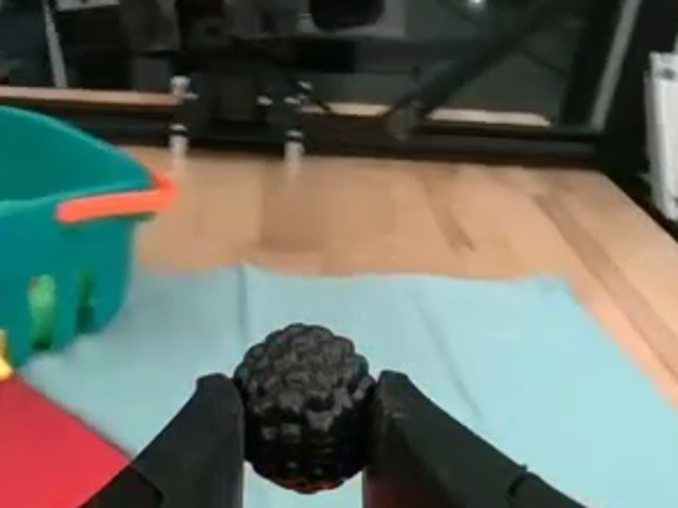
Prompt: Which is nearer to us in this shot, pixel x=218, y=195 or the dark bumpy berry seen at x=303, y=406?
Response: The dark bumpy berry seen at x=303, y=406, it seems.

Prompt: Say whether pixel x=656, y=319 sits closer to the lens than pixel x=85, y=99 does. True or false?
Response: true

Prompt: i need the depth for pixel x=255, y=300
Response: Looks like 0.448 meters.

